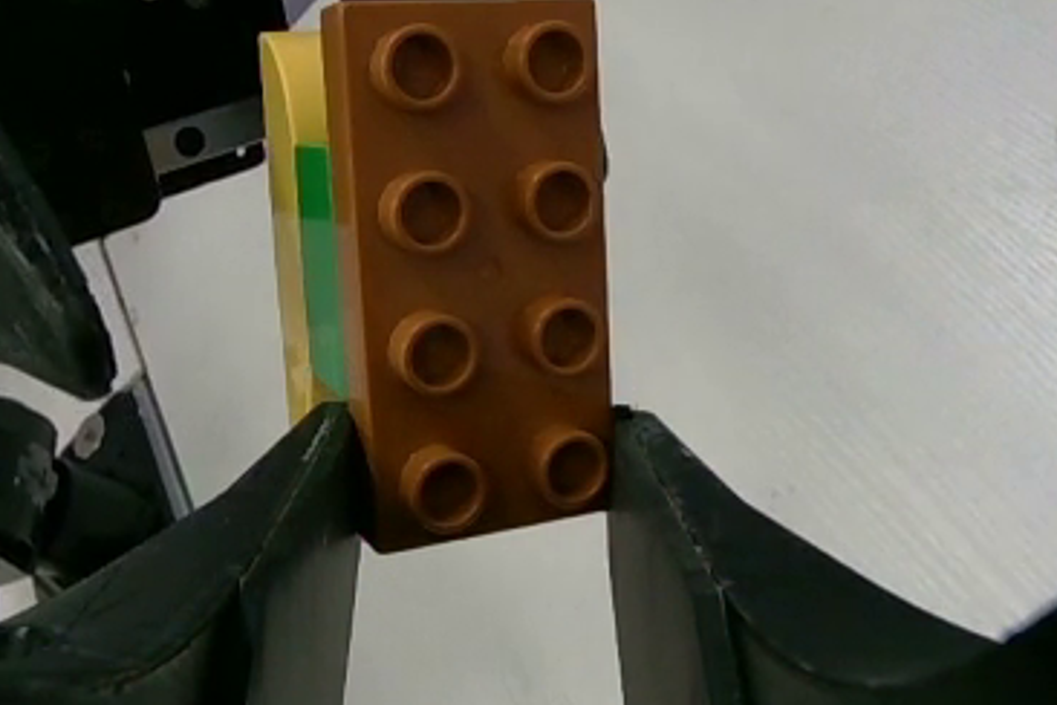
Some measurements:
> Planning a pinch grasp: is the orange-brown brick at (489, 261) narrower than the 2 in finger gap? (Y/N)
Y
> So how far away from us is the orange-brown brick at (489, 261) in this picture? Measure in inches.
~5.2 in
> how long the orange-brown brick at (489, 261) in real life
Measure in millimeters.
~61 mm
